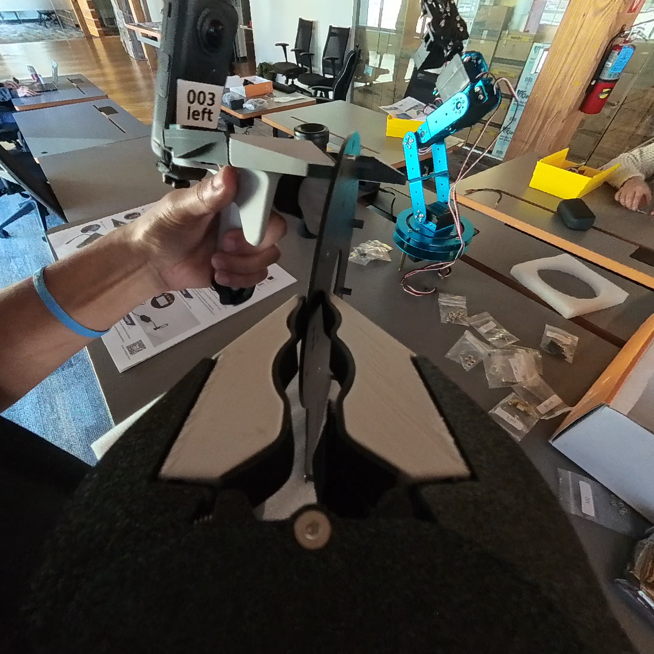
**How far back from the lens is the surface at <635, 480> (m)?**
0.292 metres.

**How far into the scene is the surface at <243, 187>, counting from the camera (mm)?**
187 millimetres.

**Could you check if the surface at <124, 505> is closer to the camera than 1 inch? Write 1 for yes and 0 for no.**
0

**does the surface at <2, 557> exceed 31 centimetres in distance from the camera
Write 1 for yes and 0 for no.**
0

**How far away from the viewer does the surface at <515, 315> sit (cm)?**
48.2 centimetres.

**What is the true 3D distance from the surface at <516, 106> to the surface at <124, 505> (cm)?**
462.8 centimetres.

